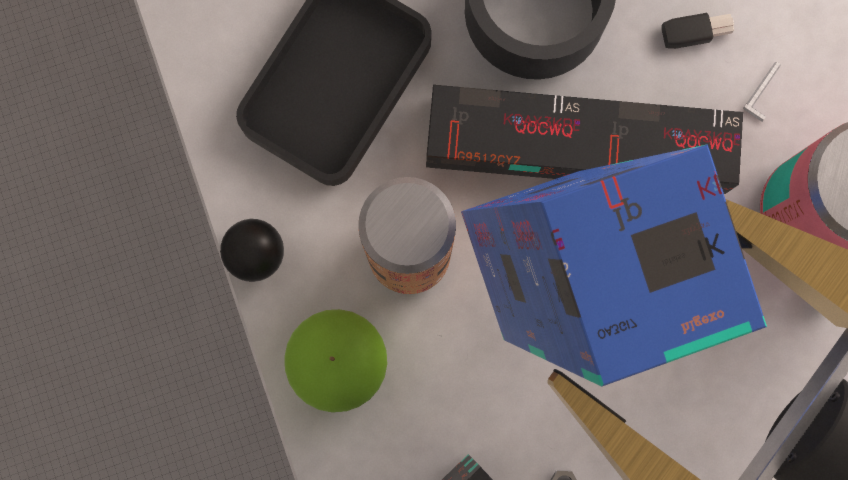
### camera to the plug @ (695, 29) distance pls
32.0 in, roughly.

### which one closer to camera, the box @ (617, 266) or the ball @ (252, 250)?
Looks like the box.

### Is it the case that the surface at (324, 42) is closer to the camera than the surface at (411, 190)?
No

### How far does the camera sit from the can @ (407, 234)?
Close to 26.4 in.

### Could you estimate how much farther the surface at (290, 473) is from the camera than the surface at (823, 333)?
That's about 33.3 in.

